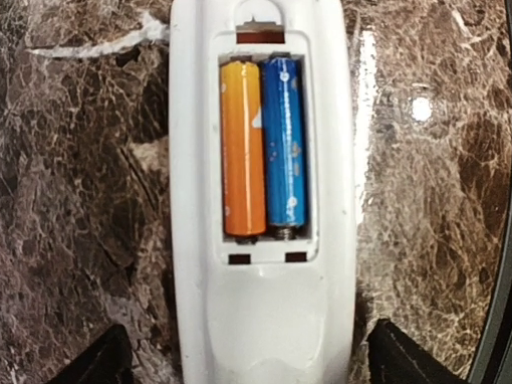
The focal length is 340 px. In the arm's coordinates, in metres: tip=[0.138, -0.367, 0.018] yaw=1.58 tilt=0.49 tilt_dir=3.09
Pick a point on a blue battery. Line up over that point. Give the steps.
Blue battery: at (282, 108)
Where the gripper would land: (251, 342)
Offset right in the image ≈ 0.008 m
Offset up in the image ≈ 0.065 m
Image right, in the arm's axes = (cos(yaw), sin(yaw)) = (cos(1.58), sin(1.58)) = (-0.009, 1.000)
Image up, in the arm's axes = (-sin(yaw), cos(yaw)) = (-1.000, -0.009)
Move = offset right · image right + offset up · image up = 0.008 · (-0.009, 1.000) + 0.065 · (-1.000, -0.009) = (-0.065, 0.007) m
Target = tip + move = (0.138, -0.367) + (-0.065, 0.007) = (0.073, -0.360) m
Length of the move = √((-0.065)² + 0.007²) = 0.065 m
Lined up to begin with (within 0.02 m)? 0.065 ≥ 0.02, so no
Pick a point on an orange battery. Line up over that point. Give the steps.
Orange battery: at (242, 133)
Where the gripper would land: (251, 342)
Offset right in the image ≈ -0.002 m
Offset up in the image ≈ 0.060 m
Image right, in the arm's axes = (cos(yaw), sin(yaw)) = (cos(1.58), sin(1.58)) = (-0.009, 1.000)
Image up, in the arm's axes = (-sin(yaw), cos(yaw)) = (-1.000, -0.009)
Move = offset right · image right + offset up · image up = -0.002 · (-0.009, 1.000) + 0.060 · (-1.000, -0.009) = (-0.060, -0.003) m
Target = tip + move = (0.138, -0.367) + (-0.060, -0.003) = (0.078, -0.370) m
Length of the move = √((-0.060)² + (-0.003)²) = 0.060 m
Lined up to begin with (within 0.02 m)? 0.060 ≥ 0.02, so no
